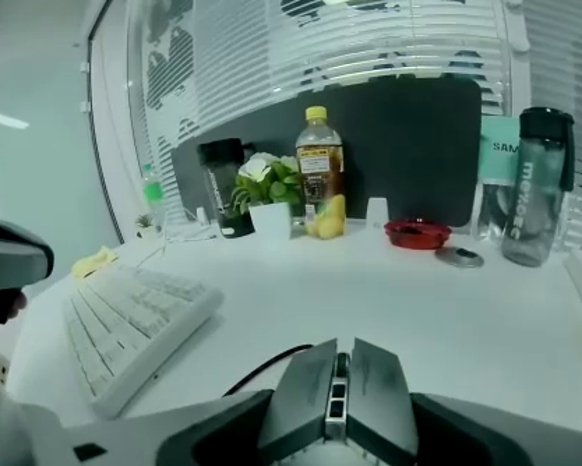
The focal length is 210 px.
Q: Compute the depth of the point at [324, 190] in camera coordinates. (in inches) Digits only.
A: 12.4
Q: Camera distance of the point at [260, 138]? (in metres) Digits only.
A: 0.455
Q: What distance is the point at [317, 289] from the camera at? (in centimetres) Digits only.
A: 21.0
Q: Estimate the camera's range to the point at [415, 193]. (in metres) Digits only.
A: 0.307
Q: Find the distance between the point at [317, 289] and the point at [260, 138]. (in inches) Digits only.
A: 14.4
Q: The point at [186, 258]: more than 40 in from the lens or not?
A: no
